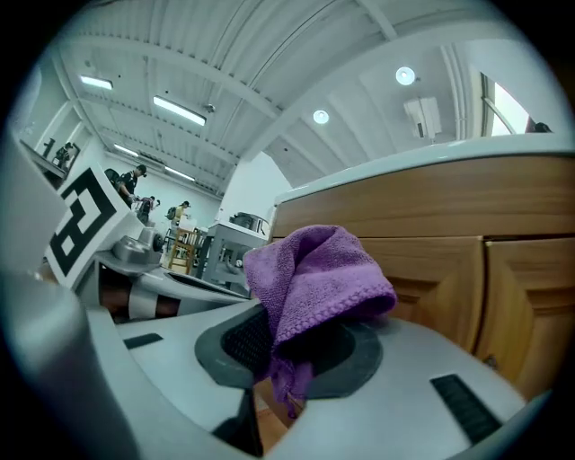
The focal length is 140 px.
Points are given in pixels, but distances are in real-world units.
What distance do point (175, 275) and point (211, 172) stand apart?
526.0cm

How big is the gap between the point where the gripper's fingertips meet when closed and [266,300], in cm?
2.6

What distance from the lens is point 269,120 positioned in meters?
2.06

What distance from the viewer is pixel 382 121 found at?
9.837 ft

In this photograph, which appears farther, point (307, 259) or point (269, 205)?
point (269, 205)

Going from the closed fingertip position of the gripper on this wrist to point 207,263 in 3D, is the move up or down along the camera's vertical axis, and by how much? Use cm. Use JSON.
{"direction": "down", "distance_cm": 15.0}

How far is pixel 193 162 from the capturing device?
3576 millimetres

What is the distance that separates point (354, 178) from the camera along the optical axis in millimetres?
153

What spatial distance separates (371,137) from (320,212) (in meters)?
5.40

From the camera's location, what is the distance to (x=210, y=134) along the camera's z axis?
2471 millimetres

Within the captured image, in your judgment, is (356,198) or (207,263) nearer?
(356,198)

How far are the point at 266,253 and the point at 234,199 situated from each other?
10.699ft

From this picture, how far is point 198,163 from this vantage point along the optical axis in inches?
142.94

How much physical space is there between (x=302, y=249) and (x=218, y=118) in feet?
10.84

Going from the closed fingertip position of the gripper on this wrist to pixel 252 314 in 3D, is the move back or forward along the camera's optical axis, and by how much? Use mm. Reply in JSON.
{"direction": "back", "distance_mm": 35}

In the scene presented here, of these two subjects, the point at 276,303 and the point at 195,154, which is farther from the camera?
the point at 195,154

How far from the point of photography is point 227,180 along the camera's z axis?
4.17 metres

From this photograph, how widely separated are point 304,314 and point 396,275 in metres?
0.08

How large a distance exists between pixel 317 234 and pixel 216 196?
5779mm

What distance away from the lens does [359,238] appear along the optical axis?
12.7 cm

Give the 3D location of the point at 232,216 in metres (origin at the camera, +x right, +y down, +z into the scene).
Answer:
(-1.337, -0.366, 2.977)

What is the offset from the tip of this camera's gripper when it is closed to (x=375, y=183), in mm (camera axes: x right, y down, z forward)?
(100, -106, 23)

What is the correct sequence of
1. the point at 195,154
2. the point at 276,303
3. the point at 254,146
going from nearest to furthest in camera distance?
the point at 276,303 < the point at 254,146 < the point at 195,154

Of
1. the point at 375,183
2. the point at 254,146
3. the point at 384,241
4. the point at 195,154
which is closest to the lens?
the point at 384,241

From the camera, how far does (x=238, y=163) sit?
298.8cm

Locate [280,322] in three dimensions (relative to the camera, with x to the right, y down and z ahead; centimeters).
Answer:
(-0.6, 5.4, 7.1)

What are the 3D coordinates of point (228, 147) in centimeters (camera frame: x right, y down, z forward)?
(-153.7, -210.4, 290.2)
